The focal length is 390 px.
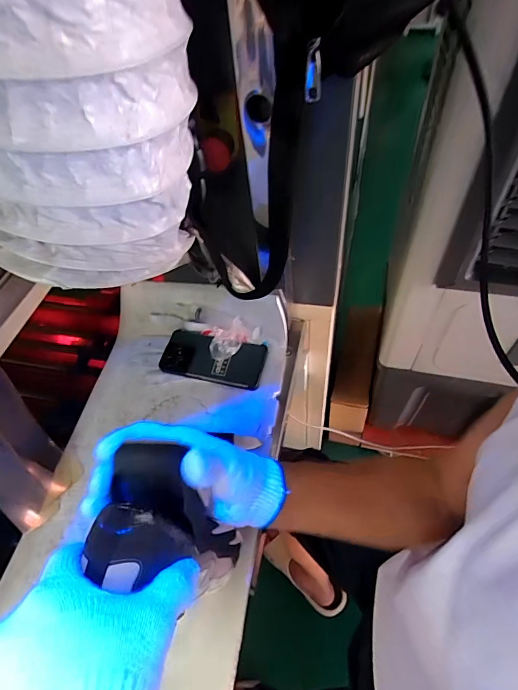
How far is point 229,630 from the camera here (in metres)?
0.434

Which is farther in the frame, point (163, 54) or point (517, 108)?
point (517, 108)

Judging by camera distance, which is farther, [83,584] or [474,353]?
[474,353]

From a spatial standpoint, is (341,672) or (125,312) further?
(341,672)

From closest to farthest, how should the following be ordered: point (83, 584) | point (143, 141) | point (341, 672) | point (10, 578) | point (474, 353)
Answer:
point (83, 584) < point (143, 141) < point (10, 578) < point (474, 353) < point (341, 672)

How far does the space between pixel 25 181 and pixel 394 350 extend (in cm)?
72.6

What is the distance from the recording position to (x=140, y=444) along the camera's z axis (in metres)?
0.315

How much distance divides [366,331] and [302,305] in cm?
65.0

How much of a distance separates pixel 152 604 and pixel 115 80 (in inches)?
13.28

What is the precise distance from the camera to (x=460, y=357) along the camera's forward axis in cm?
79.3

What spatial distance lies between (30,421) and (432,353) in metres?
0.723

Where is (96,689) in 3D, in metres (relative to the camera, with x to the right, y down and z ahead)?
(-0.086, 0.183, 0.207)

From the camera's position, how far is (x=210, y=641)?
0.427 meters

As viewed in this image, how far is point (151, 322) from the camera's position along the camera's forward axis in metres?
0.676

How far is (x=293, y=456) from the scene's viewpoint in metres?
0.749

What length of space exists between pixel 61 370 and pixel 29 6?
62.2 cm

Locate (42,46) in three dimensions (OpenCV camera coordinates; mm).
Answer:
(-122, -168, 219)

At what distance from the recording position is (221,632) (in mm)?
432

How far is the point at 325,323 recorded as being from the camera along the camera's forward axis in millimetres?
700

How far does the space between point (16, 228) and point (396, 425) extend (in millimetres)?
1040

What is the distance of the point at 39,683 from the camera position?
0.206m

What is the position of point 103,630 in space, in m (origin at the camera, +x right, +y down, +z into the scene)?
(-0.090, 0.166, 0.226)

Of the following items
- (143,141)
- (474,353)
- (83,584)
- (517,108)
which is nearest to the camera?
(83,584)
